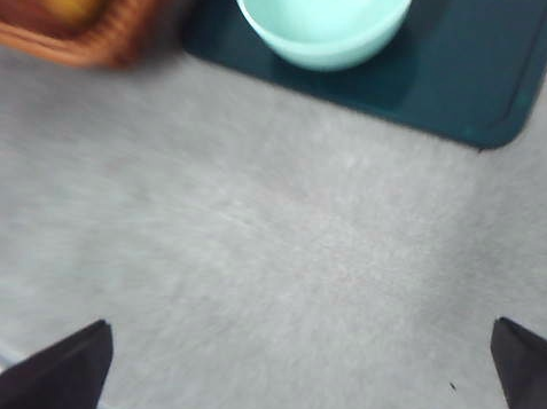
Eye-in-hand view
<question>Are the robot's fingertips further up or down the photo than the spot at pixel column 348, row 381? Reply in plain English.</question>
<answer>The robot's fingertips are further up in the photo.</answer>
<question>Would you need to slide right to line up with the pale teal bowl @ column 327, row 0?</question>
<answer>yep</answer>
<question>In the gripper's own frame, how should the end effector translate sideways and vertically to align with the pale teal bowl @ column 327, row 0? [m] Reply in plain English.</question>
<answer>Move the gripper 0.019m to the right and 0.079m up.</answer>
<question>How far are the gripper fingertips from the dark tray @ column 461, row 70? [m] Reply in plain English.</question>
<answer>Close to 0.285m.</answer>
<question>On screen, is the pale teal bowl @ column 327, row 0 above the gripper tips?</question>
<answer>Yep.</answer>
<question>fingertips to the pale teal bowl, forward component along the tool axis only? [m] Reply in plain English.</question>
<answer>About 0.309m.</answer>
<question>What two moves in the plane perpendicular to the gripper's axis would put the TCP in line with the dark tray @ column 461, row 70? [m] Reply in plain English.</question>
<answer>To center the dark tray @ column 461, row 70 on the tool axis, the gripper moves 0.109m to the right and 0.034m up.</answer>
